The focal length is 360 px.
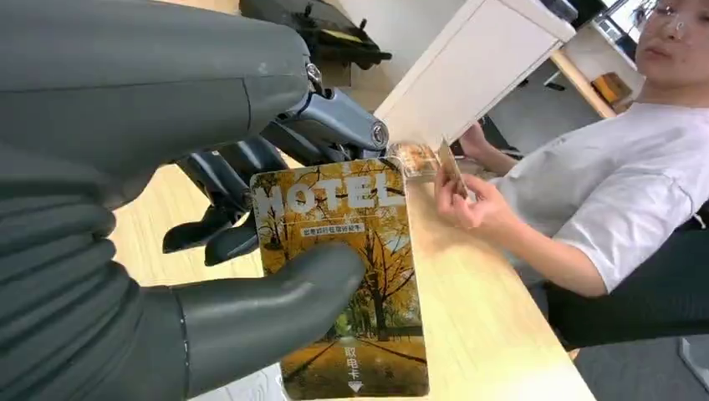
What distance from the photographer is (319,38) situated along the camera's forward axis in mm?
447

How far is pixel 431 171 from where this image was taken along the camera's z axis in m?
0.525

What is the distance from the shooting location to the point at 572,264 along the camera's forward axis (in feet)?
1.543

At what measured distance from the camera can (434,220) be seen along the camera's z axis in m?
0.491

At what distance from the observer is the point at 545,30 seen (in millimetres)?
395
